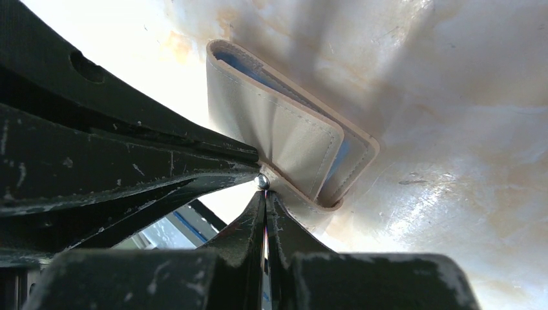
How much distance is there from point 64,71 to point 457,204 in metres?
0.12

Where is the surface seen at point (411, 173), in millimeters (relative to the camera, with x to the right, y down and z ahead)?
(51, 6, 104)

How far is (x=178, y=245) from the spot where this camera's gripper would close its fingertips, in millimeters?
432

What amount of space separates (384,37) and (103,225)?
0.11 meters

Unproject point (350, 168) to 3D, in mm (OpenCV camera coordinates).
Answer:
(32, 5, 118)

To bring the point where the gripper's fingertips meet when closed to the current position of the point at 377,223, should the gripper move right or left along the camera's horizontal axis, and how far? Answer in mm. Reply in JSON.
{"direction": "right", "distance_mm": 53}

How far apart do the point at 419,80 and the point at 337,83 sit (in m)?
0.03

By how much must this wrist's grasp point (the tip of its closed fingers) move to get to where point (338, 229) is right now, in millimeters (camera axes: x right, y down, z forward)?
(40, 21, 9)

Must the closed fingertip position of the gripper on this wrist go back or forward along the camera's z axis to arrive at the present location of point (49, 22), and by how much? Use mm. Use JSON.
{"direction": "forward", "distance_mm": 115}

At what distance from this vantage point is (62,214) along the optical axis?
87 millimetres

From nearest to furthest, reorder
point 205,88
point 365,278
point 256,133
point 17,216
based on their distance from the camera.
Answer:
point 365,278 → point 17,216 → point 256,133 → point 205,88

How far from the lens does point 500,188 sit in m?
0.09

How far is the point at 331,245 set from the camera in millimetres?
173

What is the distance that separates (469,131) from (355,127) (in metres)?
0.04

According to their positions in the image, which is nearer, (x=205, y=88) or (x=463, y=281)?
(x=463, y=281)

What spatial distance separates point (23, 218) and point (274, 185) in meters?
0.09

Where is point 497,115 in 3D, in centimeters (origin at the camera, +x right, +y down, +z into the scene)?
(6.0, -1.1, 7.5)

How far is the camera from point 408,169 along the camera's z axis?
10.4 cm

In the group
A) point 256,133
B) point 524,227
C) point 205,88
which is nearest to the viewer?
point 524,227

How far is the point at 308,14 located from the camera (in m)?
0.09

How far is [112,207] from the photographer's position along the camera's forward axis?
94 mm

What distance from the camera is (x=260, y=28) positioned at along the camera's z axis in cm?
10.8

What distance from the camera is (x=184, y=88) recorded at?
17.4 cm

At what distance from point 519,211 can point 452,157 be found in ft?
0.08

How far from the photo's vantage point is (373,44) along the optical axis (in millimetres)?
85

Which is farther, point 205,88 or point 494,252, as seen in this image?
point 205,88
